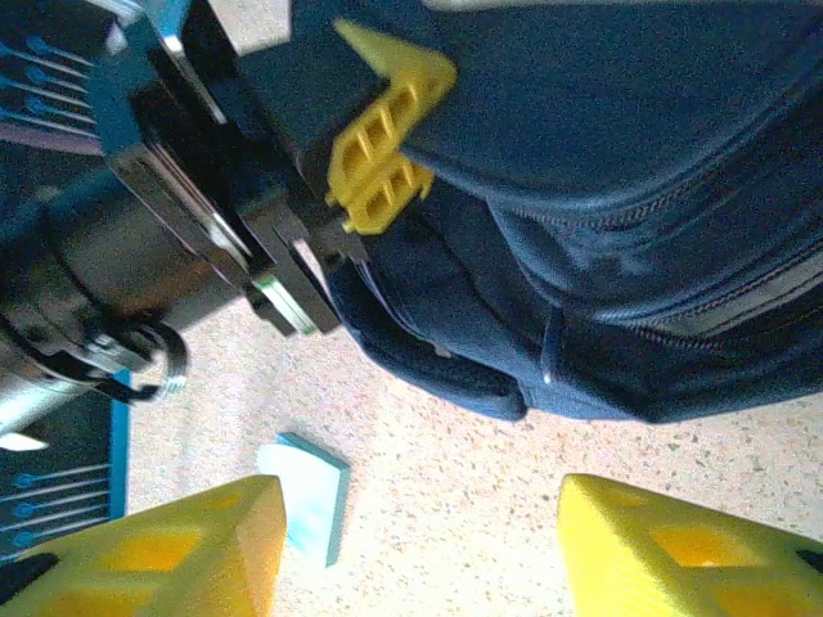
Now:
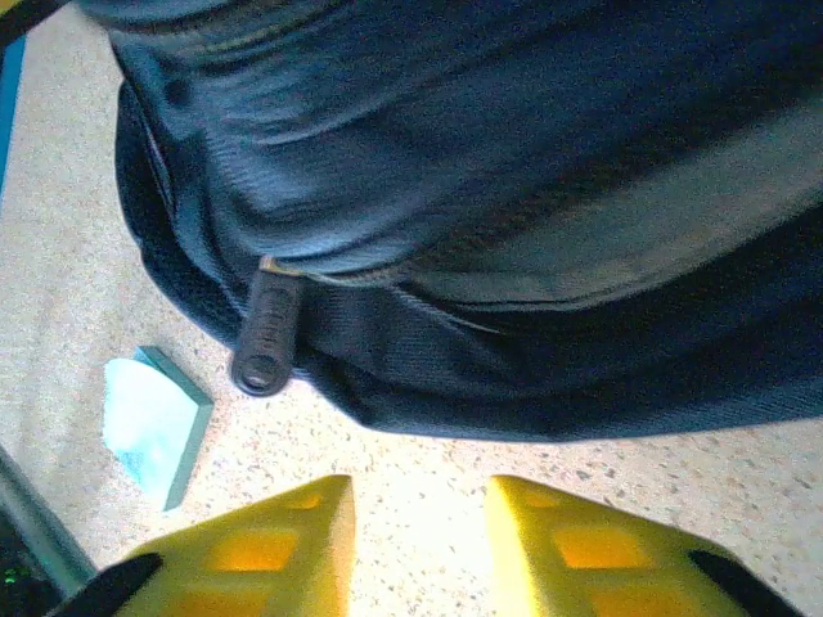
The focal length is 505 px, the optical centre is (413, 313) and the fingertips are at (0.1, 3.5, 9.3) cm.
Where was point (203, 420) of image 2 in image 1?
[345, 483]
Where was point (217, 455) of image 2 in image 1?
[362, 510]
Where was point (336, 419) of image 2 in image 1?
[460, 453]
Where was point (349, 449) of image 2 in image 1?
[475, 475]
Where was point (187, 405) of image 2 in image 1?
[330, 472]
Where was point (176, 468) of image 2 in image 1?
[330, 529]
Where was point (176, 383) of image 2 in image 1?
[316, 456]
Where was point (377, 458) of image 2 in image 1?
[501, 476]
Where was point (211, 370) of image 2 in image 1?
[343, 440]
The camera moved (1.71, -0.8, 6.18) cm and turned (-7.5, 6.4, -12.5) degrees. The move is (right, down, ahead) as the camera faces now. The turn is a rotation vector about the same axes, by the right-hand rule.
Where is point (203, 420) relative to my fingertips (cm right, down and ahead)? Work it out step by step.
In image 1: (345, 483)
Lens distortion: small
Without the rotation = (345, 483) rotated by (7.5, -6.4, 12.5) degrees = (262, 391)
Disparity in x = 262 - 203 = 59 px
Pixels from centre = 262 - 413 = -151 px
Depth = (focal length · move right - pixels from centre · move ahead) / disparity = (505 · 1.71 - (-151) · 6.18) / 59 = (863.55 - (-933.18)) / 59 = 1796.73 / 59 = 30.5 cm
Right of the camera = (x - centre x) · depth / focal length = (203 - 413) · 30.5 / 505 = -12.7 cm
Down from the camera = (y - centre y) · depth / focal length = (420 - 313) · 30.5 / 505 = 6.5 cm
From the fingertips = (right, down, depth) - fingertips = (-12.7, 6.5, 30.5) - (0.1, 3.5, 9.3) = (-12.8, 3.0, 21.2) cm
Would the fingertips close on that exact spot? no
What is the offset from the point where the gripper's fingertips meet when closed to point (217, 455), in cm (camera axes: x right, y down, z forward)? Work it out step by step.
In image 1: (362, 510)
Lens distortion: small
Without the rotation = (362, 510) rotated by (7.5, -6.4, 12.5) degrees = (274, 420)
Disparity in x = 274 - 217 = 57 px
Pixels from centre = 274 - 413 = -139 px
Depth = (focal length · move right - pixels from centre · move ahead) / disparity = (505 · 1.71 - (-139) · 6.18) / 57 = (863.55 - (-859.02)) / 57 = 1722.57 / 57 = 30.2 cm
Right of the camera = (x - centre x) · depth / focal length = (217 - 413) · 30.2 / 505 = -11.7 cm
Down from the camera = (y - centre y) · depth / focal length = (455 - 313) · 30.2 / 505 = 8.5 cm
From the fingertips = (right, down, depth) - fingertips = (-11.7, 8.5, 30.2) - (0.1, 3.5, 9.3) = (-11.8, 5.0, 20.9) cm
Would the fingertips close on that exact spot? no
